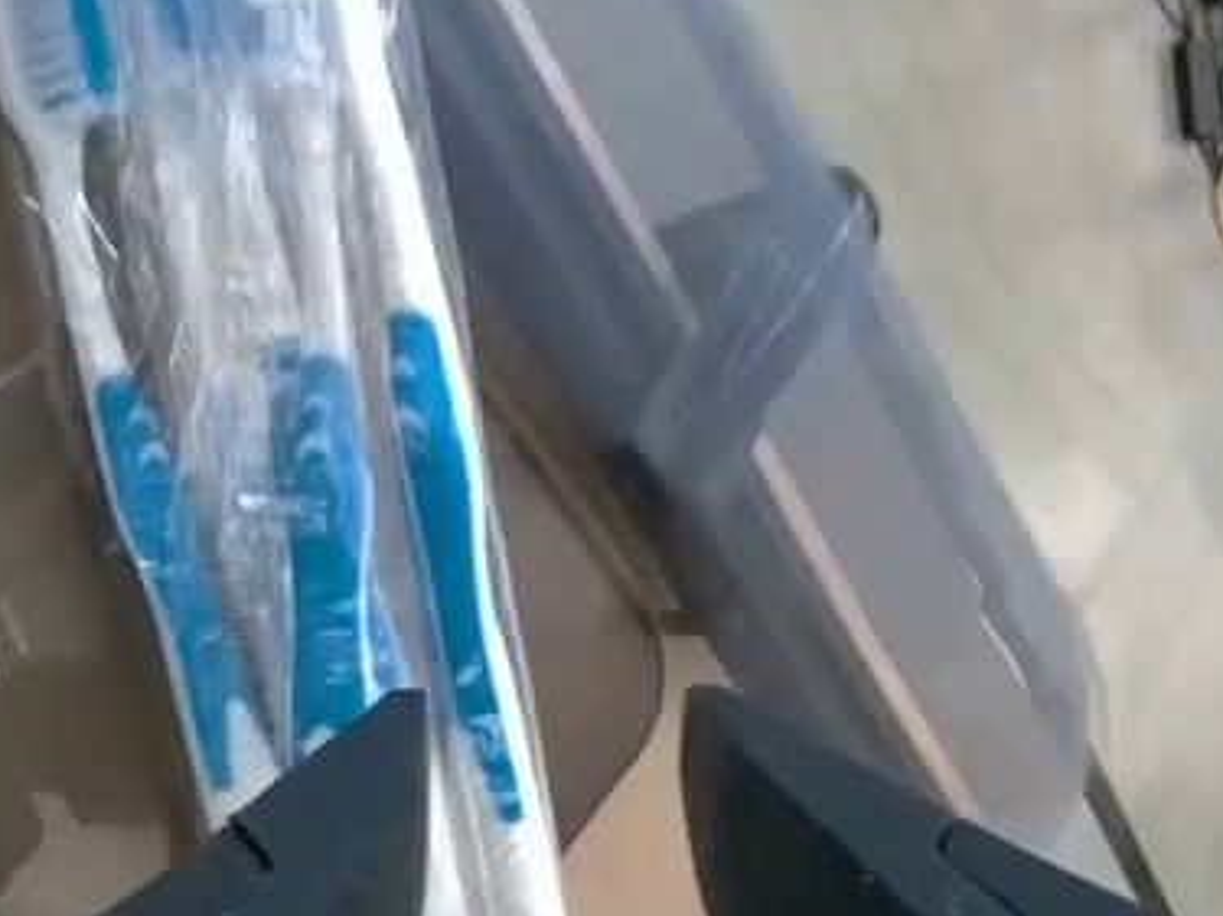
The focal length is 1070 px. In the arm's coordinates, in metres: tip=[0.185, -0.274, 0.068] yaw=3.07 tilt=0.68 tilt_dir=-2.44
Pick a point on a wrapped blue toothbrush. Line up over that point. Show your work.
Wrapped blue toothbrush: pixel (295, 604)
Where the gripper would land: (490, 732)
Error right in the image ≈ -0.018 m
Error up in the image ≈ 0.016 m
Image right, in the arm's axes = (cos(yaw), sin(yaw)) = (cos(3.07), sin(3.07)) = (-0.997, 0.072)
Image up, in the arm's axes = (-sin(yaw), cos(yaw)) = (-0.072, -0.997)
Move = error right × image right + error up × image up = -0.018 × (-0.997, 0.072) + 0.016 × (-0.072, -0.997) = (0.017, -0.017) m
New position = tip + move = (0.185, -0.274) + (0.017, -0.017) = (0.202, -0.291) m
Distance to move = √(0.017² + (-0.017)²) = 0.024 m
Lined up to begin with (within 0.02 m)? 0.024 ≥ 0.02, so no
